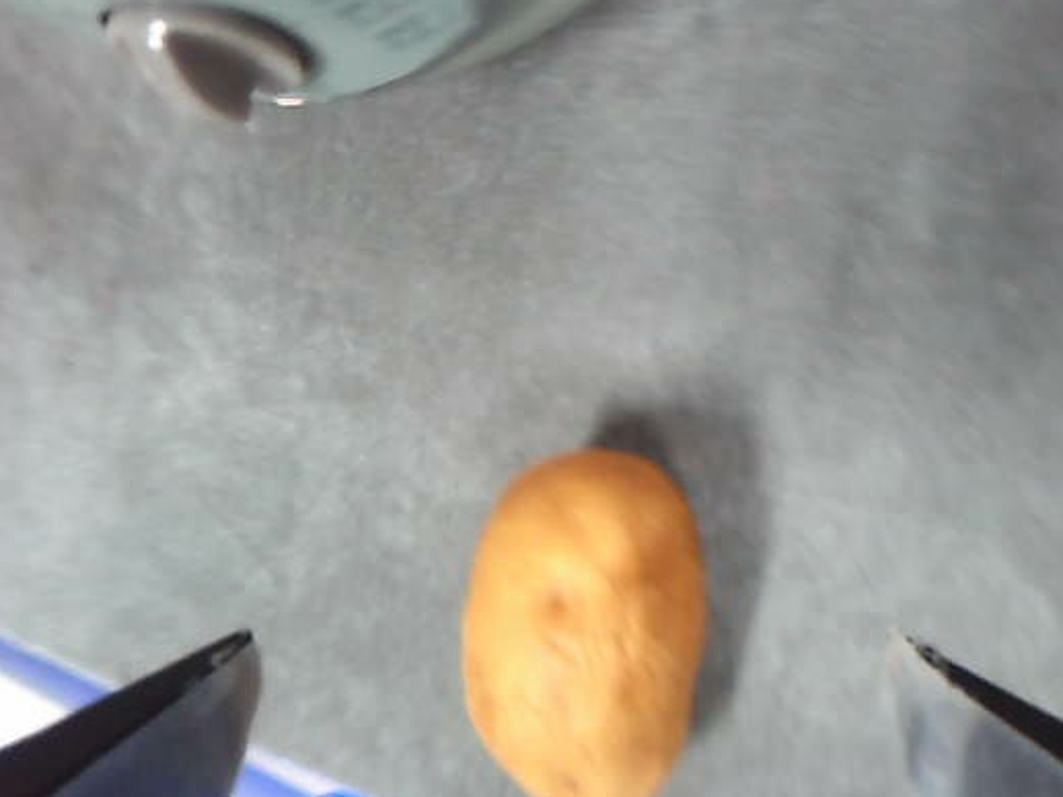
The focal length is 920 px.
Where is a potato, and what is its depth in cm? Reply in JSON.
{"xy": [584, 613], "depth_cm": 21.5}
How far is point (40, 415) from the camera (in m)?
0.367
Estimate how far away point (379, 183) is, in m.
0.287
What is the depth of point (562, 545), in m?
0.216
